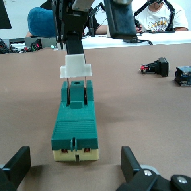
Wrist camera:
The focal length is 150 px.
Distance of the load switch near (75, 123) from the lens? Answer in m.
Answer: 0.158 m
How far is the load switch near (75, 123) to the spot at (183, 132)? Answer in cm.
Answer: 13.0 cm
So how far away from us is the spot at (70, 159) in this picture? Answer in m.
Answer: 0.149 m
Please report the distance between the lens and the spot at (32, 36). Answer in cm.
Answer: 86.2 cm
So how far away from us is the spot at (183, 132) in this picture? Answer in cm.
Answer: 19.0 cm
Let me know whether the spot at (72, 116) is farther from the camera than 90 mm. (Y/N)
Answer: Y
